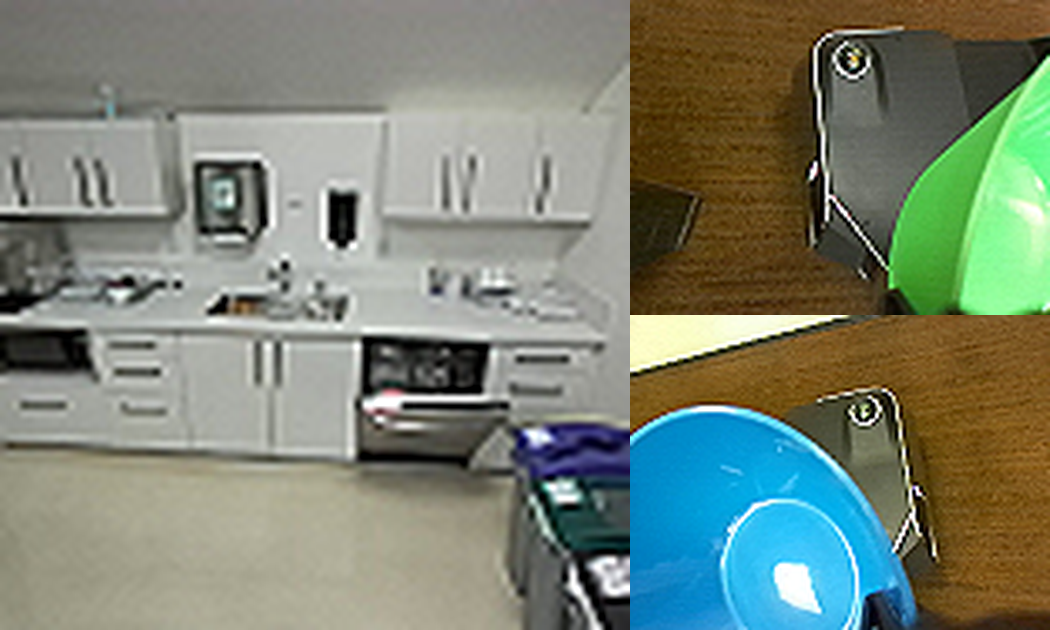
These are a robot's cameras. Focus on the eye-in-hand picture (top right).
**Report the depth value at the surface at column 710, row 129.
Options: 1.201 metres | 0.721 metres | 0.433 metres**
0.721 metres

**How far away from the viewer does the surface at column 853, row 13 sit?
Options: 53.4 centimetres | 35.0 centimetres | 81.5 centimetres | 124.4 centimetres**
81.5 centimetres

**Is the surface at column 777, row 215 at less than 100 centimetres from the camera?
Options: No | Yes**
Yes

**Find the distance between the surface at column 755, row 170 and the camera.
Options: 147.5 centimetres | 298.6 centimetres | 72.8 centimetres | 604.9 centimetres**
72.8 centimetres

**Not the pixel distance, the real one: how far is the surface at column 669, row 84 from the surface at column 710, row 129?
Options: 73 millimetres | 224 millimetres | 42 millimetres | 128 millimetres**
128 millimetres

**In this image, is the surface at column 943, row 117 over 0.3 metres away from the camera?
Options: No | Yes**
Yes

